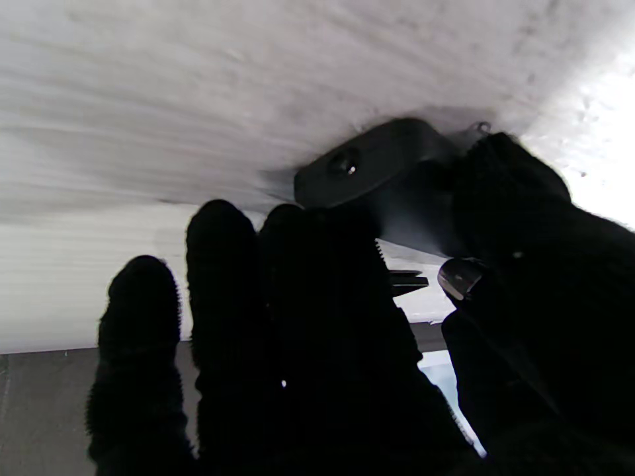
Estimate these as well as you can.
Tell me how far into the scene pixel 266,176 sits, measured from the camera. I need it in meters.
0.090 m
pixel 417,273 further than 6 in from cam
Yes
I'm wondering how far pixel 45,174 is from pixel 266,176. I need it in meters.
0.048 m
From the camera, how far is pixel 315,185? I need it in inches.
3.4 in
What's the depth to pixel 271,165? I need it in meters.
0.086 m
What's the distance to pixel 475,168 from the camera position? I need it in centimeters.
7.6 cm
